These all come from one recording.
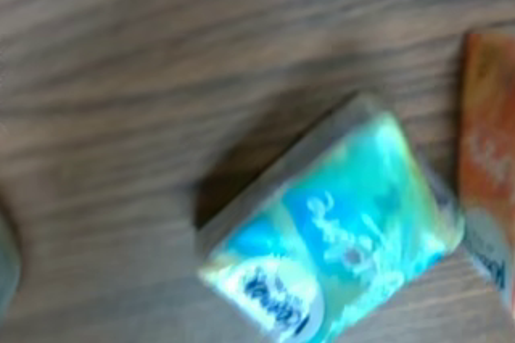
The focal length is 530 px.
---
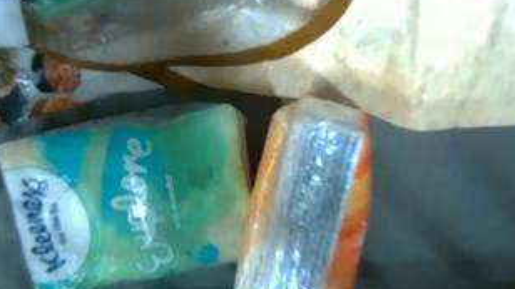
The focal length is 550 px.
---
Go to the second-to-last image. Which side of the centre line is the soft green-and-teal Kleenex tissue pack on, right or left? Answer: right
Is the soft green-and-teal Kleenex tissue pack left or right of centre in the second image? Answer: left
